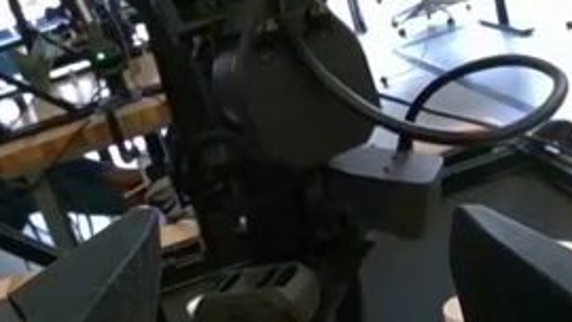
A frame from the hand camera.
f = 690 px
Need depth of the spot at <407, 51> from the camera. 3.672 meters, roughly.
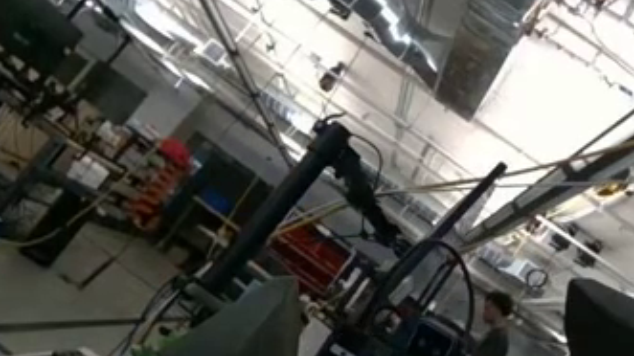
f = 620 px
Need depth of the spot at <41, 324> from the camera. 2.929 meters, roughly.
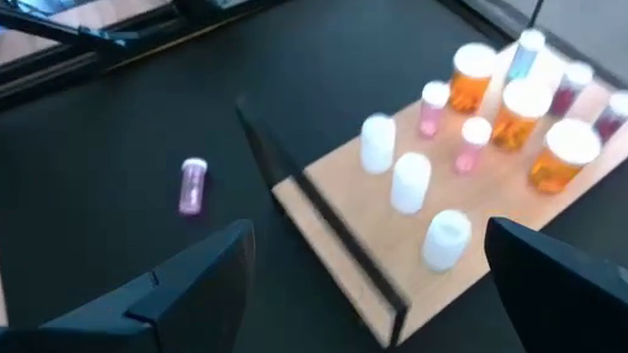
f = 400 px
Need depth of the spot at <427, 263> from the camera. 0.373 meters, roughly.
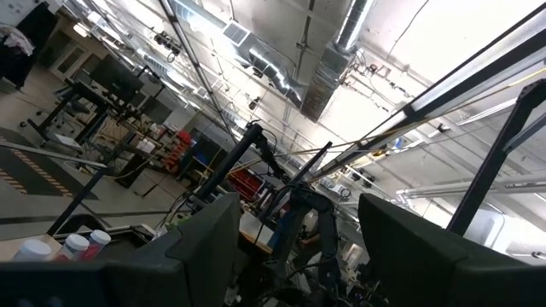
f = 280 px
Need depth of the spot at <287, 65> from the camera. 3.506 meters, roughly.
